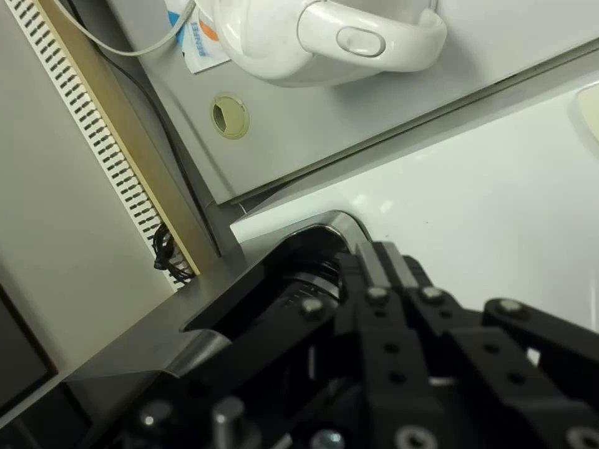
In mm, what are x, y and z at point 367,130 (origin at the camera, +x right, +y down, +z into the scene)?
(88, -123, 595)

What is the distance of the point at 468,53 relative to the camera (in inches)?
18.88

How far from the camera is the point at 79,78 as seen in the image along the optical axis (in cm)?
63.1

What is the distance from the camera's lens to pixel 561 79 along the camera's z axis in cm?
40.4

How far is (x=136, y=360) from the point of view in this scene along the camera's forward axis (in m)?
0.344

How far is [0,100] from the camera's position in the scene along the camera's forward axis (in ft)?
1.963

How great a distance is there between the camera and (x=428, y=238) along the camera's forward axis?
465 mm

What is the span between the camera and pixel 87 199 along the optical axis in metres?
0.648

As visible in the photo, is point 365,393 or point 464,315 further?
point 464,315

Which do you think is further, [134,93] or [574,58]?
[134,93]

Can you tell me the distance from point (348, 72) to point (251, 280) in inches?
8.22

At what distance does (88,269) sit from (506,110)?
542 mm

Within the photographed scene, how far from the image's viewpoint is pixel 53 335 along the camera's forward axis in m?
0.565

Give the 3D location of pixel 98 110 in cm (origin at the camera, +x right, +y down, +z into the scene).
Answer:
(-28.2, -16.0, 63.8)

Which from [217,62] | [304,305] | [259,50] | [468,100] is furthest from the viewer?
[217,62]

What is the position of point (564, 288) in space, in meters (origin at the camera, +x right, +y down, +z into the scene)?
(0.240, 0.058, 0.418)

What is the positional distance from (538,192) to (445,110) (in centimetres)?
17.7

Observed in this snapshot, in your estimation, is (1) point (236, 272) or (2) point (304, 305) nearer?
(2) point (304, 305)

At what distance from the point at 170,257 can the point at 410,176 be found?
0.389 meters

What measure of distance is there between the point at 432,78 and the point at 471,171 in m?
0.151

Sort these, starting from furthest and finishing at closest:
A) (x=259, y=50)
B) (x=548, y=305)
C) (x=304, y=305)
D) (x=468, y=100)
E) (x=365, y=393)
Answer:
(x=468, y=100), (x=548, y=305), (x=259, y=50), (x=304, y=305), (x=365, y=393)

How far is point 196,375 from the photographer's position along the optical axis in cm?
9.4

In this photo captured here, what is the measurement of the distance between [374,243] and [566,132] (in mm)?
285
